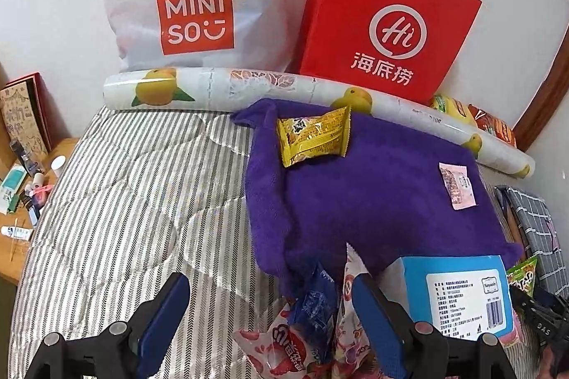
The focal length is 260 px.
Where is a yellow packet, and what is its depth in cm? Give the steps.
Pixel: (312, 135)
Edges: (313, 116), (320, 156)
Span in the image = √((320 - 313)² + (156 - 116)²) = 41 px
Real span ≈ 4.3 cm
Distance from the camera = focal length · real span / span in the image = 260 · 4.3 / 41 = 27.3 cm
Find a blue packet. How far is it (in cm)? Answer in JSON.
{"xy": [316, 305], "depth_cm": 16.3}
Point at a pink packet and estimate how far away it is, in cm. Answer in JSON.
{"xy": [352, 369], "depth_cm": 14.6}
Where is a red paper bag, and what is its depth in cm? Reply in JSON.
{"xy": [387, 22], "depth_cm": 23.1}
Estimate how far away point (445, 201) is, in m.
0.292
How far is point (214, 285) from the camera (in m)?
0.200
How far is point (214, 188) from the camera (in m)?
0.250
